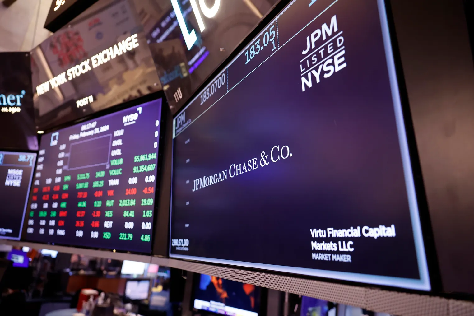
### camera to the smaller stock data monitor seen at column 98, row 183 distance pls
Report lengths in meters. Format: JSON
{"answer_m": 1.96}

